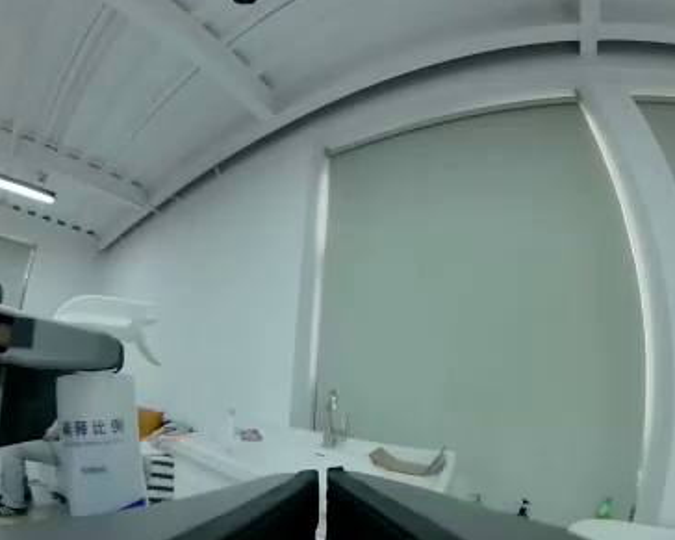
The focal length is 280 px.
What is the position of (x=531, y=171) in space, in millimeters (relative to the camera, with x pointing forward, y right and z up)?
(1222, 934, 508)

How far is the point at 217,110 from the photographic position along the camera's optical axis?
192.1cm

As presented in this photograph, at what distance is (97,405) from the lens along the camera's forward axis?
126 millimetres

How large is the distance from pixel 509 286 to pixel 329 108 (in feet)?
5.099

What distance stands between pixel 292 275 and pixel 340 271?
0.270 m

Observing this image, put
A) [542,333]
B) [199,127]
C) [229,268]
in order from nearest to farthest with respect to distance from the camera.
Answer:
[542,333]
[229,268]
[199,127]

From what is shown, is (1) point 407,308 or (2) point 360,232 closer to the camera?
(1) point 407,308

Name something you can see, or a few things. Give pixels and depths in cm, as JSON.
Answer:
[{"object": "bottle", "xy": [104, 462], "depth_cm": 11.3}]

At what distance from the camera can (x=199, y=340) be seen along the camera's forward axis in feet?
5.722

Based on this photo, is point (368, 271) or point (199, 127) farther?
point (199, 127)

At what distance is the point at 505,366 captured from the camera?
1.024 meters

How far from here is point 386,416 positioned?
3.888ft

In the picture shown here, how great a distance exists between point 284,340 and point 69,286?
3.772m

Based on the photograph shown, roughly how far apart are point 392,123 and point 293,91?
0.689 meters

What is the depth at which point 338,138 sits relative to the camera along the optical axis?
5.962 feet

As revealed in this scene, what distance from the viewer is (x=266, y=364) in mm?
1392

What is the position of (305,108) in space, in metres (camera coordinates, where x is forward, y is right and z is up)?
(1.729, -0.198, 1.043)

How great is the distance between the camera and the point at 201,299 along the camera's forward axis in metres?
1.866
